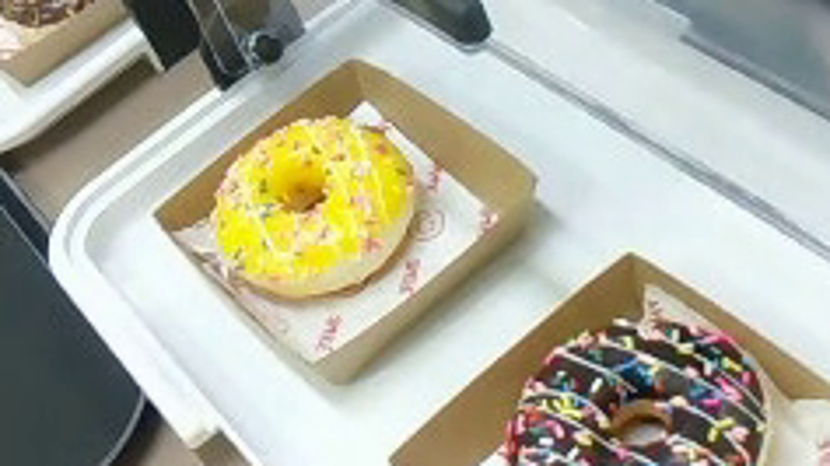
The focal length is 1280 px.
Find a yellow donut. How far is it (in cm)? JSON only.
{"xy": [320, 204], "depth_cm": 56.2}
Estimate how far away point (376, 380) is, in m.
0.523
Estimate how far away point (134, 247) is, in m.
0.626
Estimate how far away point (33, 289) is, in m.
0.669
